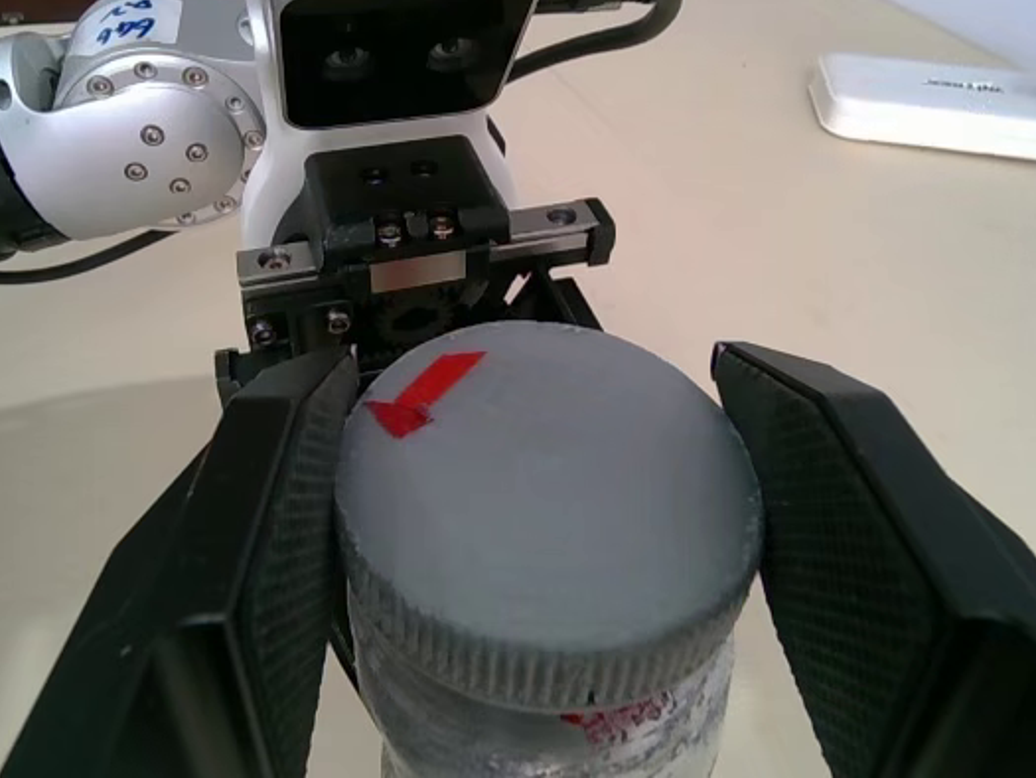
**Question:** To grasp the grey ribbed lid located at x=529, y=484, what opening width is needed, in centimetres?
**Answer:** Approx. 4.4 cm

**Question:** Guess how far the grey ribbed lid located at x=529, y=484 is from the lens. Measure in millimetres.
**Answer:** Approx. 84 mm

